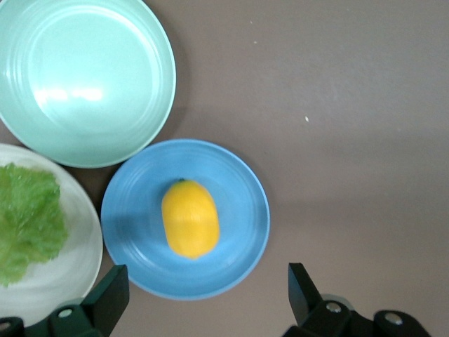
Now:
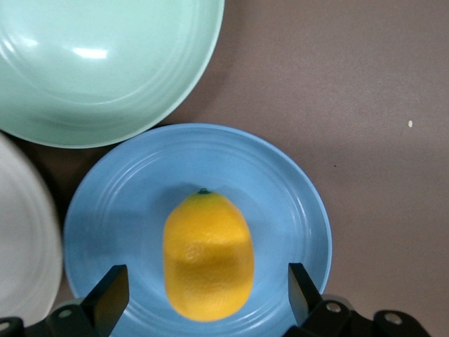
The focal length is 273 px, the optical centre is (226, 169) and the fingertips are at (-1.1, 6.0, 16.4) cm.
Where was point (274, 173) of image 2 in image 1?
[225, 163]
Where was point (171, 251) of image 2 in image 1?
[167, 216]
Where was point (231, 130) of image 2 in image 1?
[194, 142]
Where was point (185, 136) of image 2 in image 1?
[167, 149]
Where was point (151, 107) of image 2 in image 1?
[143, 134]
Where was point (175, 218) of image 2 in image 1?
[166, 197]
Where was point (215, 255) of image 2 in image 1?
[192, 214]
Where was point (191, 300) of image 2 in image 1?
[182, 242]
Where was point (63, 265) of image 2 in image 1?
[103, 240]
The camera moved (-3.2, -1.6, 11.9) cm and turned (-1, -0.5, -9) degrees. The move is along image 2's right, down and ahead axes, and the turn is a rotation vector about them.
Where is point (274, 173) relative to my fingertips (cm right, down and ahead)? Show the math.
Same point in image 1: (225, 163)
Lens distortion: small
Corrected for the turn = (225, 163) rotated by (1, 0.5, 9) degrees = (229, 158)
Parallax in x = 229 - 274 = -45 px
Pixels from centre = 229 - 226 = 3 px
Depth = (focal length · move right - pixels from centre · move ahead) / parallax = (273 · (-3.2) - 3 · 11.9) / (-45) = (-873.6 - 35.7) / (-45) = -909.3 / (-45) = 20.2 cm
Right of the camera = (x - centre x) · depth / focal length = (274 - 226) · 20.2 / 273 = 3.6 cm
Down from the camera = (y - centre y) · depth / focal length = (173 - 169) · 20.2 / 273 = 0.3 cm
Offset = (right, down, depth) - fingertips = (3.6, 0.3, 20.2) - (-1.1, 6.0, 16.4) = (4.7, -5.7, 3.8) cm
Between the fingers? no
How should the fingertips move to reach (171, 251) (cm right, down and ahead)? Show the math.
Same point in image 1: (167, 216)
Lens distortion: small
Corrected for the turn = (167, 216) rotated by (1, 0.5, 9) degrees = (163, 201)
Parallax in y = 201 - 251 = -50 px
Pixels from centre = 201 - 169 = 32 px
Depth = (focal length · move down - pixels from centre · move ahead) / parallax = (273 · (-1.6) - 32 · 11.9) / (-50) = (-436.8 - 380.8) / (-50) = -817.6 / (-50) = 16.4 cm
Right of the camera = (x - centre x) · depth / focal length = (171 - 226) · 16.4 / 273 = -3.3 cm
Down from the camera = (y - centre y) · depth / focal length = (251 - 169) · 16.4 / 273 = 4.9 cm
Offset = (right, down, depth) - fingertips = (-3.3, 4.9, 16.4) - (-1.1, 6.0, 16.4) = (-2.2, -1.1, 0.0) cm
Between the fingers? maybe
